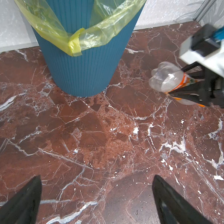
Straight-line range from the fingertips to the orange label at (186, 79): 0.304 m.
